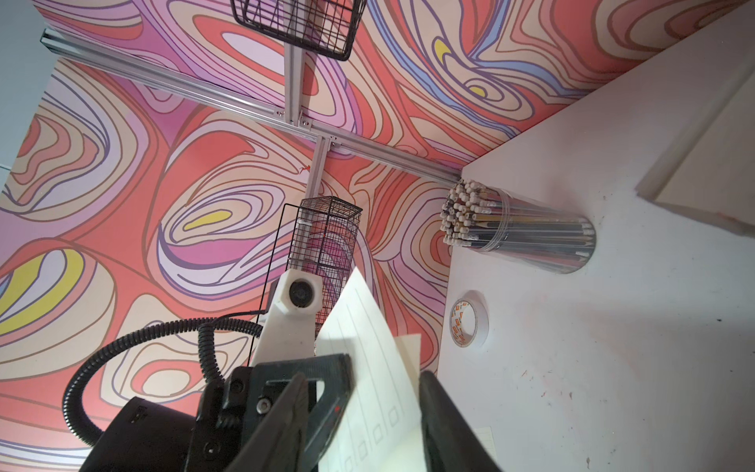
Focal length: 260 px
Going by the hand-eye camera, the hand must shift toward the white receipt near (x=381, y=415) down.
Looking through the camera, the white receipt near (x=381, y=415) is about 10 cm away.
